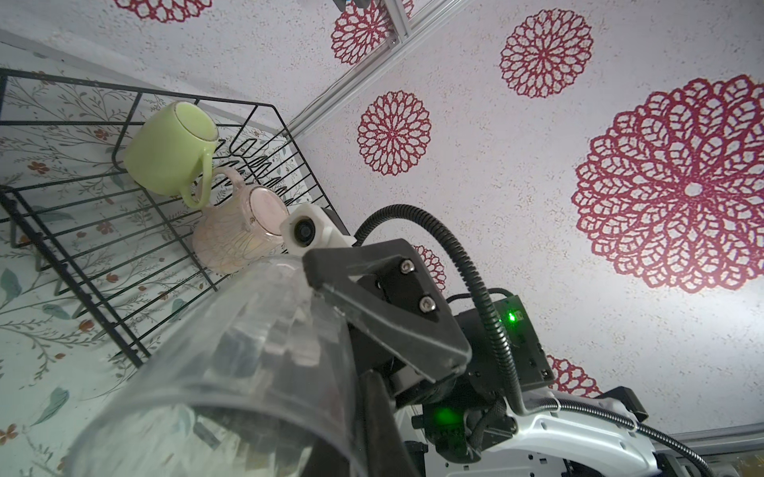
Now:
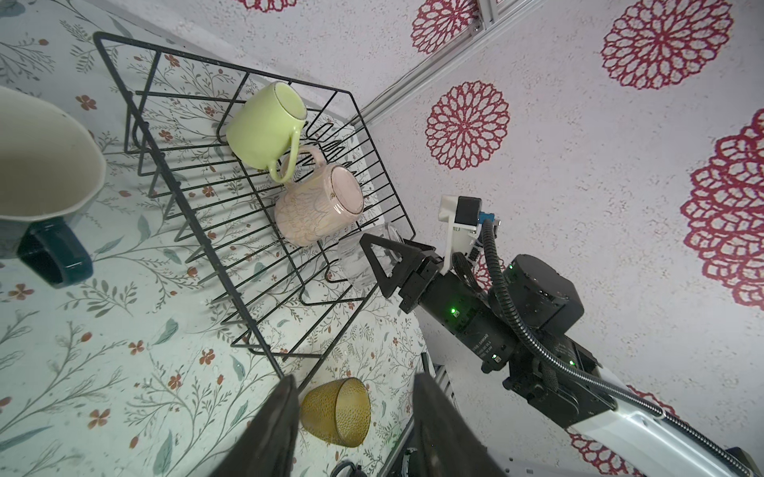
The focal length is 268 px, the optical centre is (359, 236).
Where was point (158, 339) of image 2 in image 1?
[40, 416]
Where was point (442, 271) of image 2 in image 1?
moved
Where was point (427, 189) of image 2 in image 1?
[364, 196]
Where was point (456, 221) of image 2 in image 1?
moved
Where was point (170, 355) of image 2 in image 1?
[59, 432]
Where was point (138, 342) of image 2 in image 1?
[9, 427]
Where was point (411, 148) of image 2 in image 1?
[345, 156]
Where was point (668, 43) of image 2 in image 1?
[549, 59]
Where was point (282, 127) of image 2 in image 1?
[189, 150]
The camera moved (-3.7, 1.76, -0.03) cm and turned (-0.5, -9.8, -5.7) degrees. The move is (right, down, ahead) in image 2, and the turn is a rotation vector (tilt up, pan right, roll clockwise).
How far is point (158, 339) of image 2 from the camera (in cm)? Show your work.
Same point in image 1: (40, 416)
Lens distortion: small, but non-square pixels can throw off triangulation
Depth ≈ 27.7 cm
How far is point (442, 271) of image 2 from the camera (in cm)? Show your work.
Same point in image 1: it moved, so can't triangulate
Depth ≈ 32.1 cm
